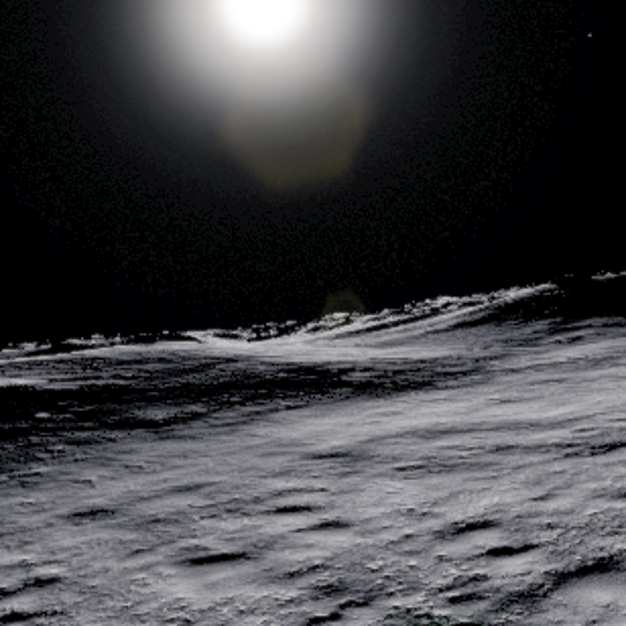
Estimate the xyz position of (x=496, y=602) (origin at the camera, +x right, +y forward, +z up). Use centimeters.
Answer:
(174, 572, -276)

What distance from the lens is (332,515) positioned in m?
9.49

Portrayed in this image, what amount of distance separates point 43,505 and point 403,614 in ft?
30.5

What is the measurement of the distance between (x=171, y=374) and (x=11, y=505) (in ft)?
44.6

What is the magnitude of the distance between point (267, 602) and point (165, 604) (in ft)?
4.15

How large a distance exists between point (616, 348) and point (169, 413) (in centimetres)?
1615

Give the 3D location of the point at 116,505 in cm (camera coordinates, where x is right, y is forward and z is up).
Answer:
(-359, 1195, -363)

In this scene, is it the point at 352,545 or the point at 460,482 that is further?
the point at 460,482

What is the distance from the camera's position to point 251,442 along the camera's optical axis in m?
15.9

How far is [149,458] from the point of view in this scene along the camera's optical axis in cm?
1563

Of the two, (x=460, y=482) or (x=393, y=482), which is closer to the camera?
(x=460, y=482)

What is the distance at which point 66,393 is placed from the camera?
24409 mm

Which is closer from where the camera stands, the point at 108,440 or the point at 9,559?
the point at 9,559

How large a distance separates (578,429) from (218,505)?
7.06 m

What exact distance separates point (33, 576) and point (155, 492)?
362cm

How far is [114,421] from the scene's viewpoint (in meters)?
20.1

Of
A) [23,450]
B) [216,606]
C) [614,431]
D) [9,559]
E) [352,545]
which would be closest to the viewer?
[216,606]

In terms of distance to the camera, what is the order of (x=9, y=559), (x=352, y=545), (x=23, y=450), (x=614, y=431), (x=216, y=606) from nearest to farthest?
(x=216, y=606)
(x=352, y=545)
(x=9, y=559)
(x=614, y=431)
(x=23, y=450)

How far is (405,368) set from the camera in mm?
24082

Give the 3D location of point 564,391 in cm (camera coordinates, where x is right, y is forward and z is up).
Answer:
(673, 1675, -218)

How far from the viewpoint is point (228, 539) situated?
9.17 metres

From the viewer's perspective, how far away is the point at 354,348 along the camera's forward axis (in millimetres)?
34726

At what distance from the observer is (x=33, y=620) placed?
7.35 m
